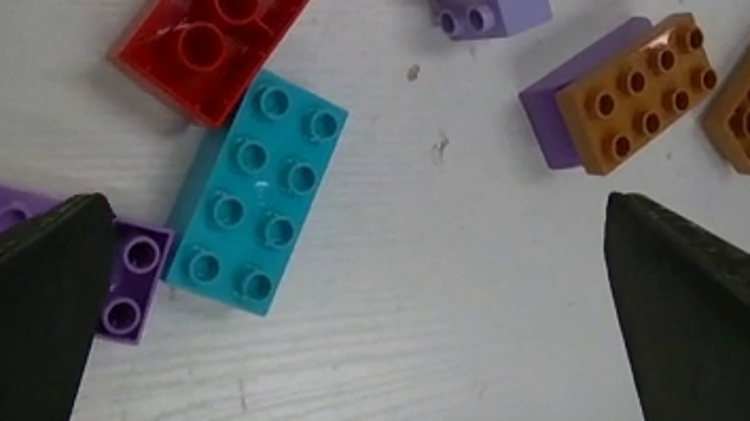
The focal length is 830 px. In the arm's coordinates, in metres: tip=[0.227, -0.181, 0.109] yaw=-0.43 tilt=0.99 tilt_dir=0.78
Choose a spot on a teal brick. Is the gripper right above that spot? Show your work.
Teal brick: pixel (255, 178)
Going straight down, the gripper lands at: (212, 185)
Offset right in the image ≈ 0.012 m
Offset up in the image ≈ 0.002 m
Image right, in the arm's axes = (cos(yaw), sin(yaw)) = (cos(-0.43), sin(-0.43)) = (0.909, -0.417)
Image up, in the arm's axes = (-sin(yaw), cos(yaw)) = (0.417, 0.909)
Move = offset right · image right + offset up · image up = 0.012 · (0.909, -0.417) + 0.002 · (0.417, 0.909) = (0.012, -0.003) m
Target = tip + move = (0.227, -0.181) + (0.012, -0.003) = (0.239, -0.184) m
Distance to move = √(0.012² + (-0.003)²) = 0.012 m
Lined up (within 0.02 m)? 0.012 < 0.02, so yes
